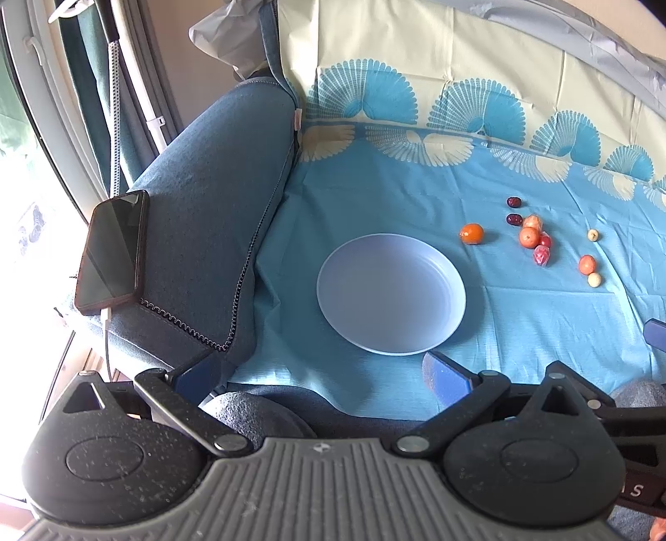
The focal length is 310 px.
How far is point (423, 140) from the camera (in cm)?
66.7
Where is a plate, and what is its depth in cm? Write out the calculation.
Location: (391, 294)
Opposite edges: (316, 294), (465, 294)
Size in the image = 465 - 316 = 149 px
Actual size ≈ 19.5 cm
Distance from the camera = focal length · actual size / size in the image = 310 · 19.5 / 149 = 40.6 cm
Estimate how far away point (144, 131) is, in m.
0.733
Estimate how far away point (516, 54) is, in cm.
48.4
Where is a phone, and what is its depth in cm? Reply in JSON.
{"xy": [109, 280], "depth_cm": 23.9}
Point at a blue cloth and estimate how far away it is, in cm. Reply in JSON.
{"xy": [530, 316], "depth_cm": 37.0}
